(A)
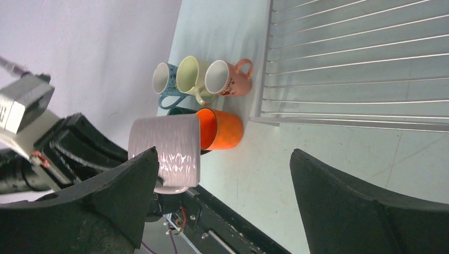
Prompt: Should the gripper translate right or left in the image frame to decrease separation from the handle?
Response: Right.

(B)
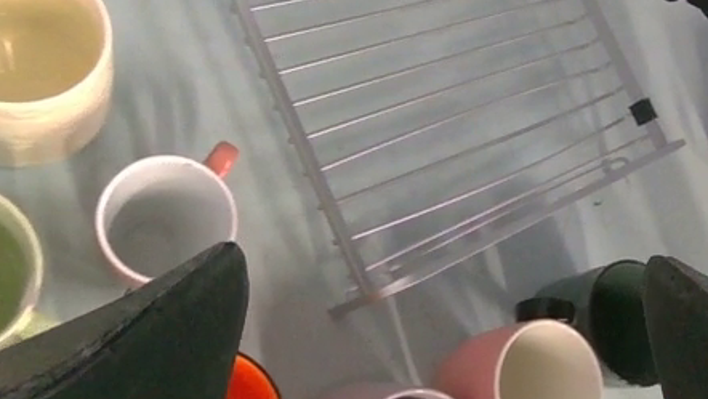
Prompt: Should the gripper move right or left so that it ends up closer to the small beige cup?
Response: Left.

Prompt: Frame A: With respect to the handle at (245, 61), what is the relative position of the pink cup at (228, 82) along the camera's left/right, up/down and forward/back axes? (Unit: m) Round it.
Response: 0.03 m to the left, 0.04 m down, 0.00 m back.

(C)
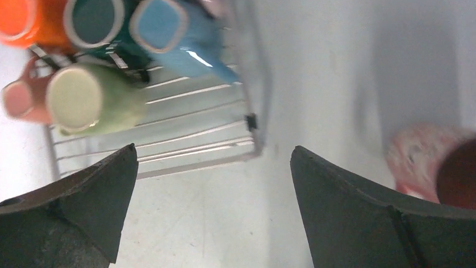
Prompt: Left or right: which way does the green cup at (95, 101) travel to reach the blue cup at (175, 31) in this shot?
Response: Right.

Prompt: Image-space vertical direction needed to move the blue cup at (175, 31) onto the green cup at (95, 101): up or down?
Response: Down.

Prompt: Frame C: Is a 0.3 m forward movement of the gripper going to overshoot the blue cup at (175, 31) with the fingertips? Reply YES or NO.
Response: YES.

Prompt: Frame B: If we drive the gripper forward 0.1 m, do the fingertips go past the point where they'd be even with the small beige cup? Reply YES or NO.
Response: NO.

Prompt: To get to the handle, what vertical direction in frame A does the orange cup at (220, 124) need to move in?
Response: Up.

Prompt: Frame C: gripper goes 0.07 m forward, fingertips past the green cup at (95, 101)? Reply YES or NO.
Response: NO.

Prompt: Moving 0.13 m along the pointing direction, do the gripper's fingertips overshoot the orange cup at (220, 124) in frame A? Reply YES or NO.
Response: NO.

